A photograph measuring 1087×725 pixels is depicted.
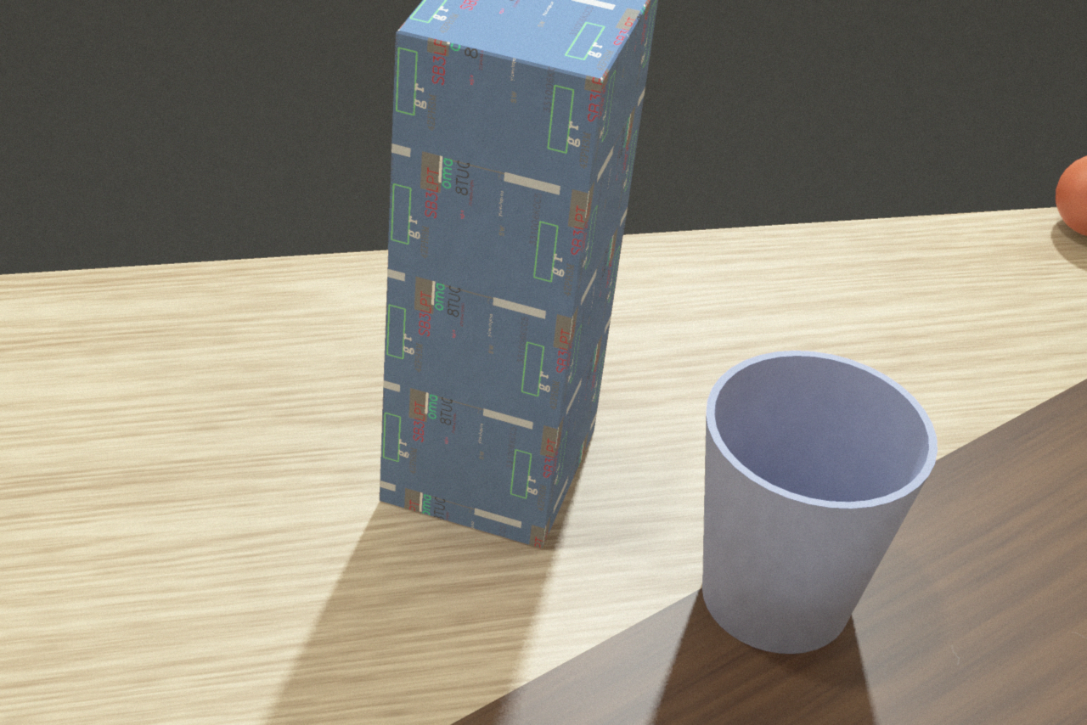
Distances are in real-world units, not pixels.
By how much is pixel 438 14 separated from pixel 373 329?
23.6 cm

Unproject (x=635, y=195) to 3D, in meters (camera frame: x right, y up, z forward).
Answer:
(0.132, 0.239, 2.372)

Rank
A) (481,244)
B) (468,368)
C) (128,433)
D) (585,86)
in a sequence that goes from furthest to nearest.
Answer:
(128,433), (468,368), (481,244), (585,86)

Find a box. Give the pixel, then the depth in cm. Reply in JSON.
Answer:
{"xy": [504, 250], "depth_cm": 57.2}

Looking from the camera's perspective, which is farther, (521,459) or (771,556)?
(521,459)

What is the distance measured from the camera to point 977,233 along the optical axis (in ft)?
2.807

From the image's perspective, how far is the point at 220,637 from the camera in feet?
1.998

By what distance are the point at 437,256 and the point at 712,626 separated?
0.179 m

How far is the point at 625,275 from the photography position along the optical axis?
80.1 centimetres

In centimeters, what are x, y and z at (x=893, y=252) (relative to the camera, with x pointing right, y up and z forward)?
(17.7, 5.6, 83.6)

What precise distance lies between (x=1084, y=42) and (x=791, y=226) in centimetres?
221.6

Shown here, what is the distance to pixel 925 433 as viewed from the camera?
1.948 feet

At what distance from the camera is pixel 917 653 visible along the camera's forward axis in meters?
0.632

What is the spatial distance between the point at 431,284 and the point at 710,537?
5.48 inches

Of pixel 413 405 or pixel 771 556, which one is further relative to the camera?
pixel 413 405

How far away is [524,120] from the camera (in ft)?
1.764

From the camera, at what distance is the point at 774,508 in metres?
0.567

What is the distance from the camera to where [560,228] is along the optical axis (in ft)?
1.835
